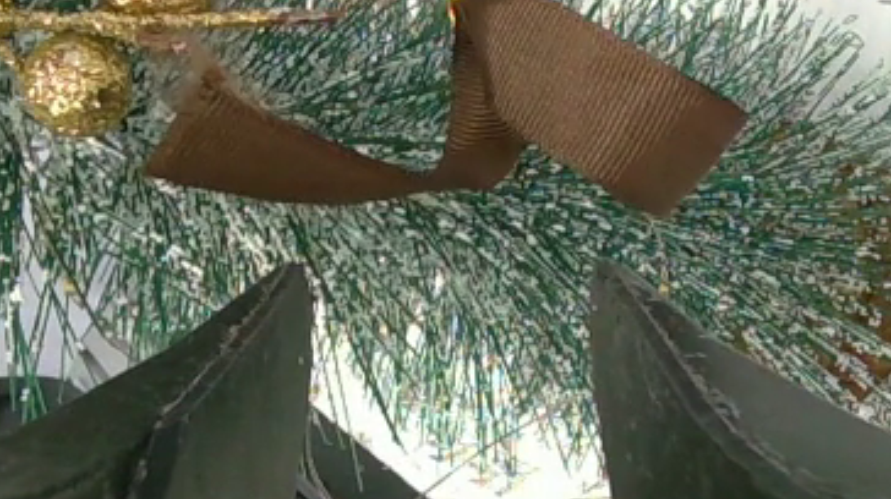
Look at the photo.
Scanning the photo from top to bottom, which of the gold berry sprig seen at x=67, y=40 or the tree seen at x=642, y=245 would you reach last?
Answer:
The tree
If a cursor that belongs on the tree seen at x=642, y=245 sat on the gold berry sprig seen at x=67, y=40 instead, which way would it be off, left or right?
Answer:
Left
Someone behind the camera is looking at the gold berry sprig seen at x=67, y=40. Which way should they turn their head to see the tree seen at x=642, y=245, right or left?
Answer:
Right
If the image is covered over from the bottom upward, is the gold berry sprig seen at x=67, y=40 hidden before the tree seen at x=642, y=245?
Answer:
No
